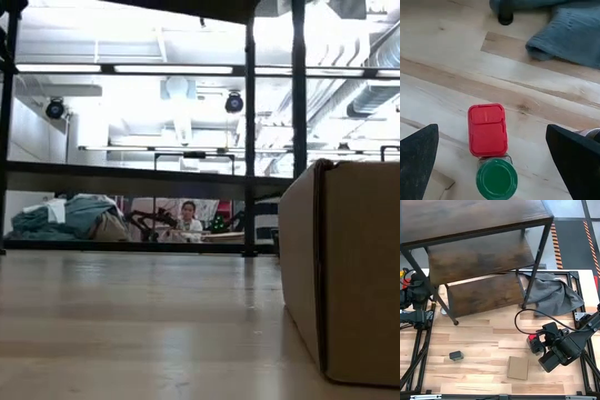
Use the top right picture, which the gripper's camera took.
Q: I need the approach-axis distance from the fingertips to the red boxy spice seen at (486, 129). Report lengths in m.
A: 0.106 m.
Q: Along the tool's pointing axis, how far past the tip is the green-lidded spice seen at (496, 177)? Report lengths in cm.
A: 5.4 cm.
